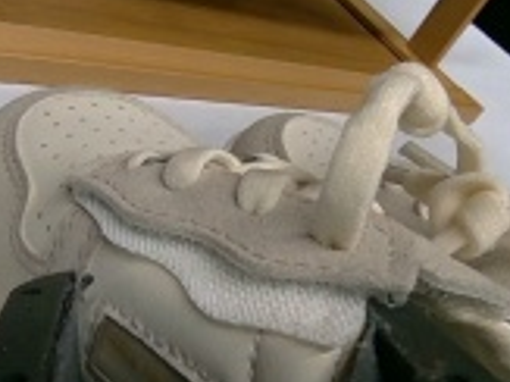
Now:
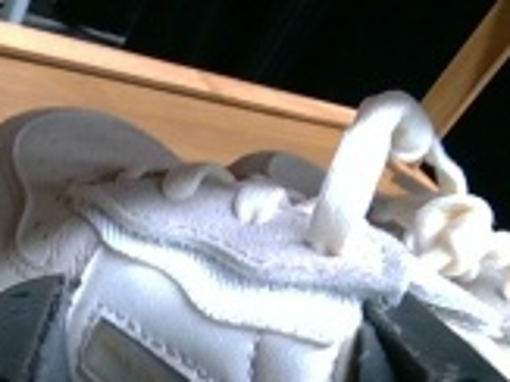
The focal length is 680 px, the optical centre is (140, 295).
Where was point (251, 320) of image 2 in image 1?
moved
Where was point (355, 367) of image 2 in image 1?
moved
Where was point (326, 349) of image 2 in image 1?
moved
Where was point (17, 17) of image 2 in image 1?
out of view
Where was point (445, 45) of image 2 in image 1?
out of view
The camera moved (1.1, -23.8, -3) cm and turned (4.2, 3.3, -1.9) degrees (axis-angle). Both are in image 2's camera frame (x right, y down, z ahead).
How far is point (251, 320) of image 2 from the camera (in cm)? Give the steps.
In image 1: it moved, so can't triangulate
Depth by eye ≈ 8.5 cm
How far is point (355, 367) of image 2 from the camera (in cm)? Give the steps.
In image 1: it moved, so can't triangulate
Depth by eye ≈ 8.3 cm
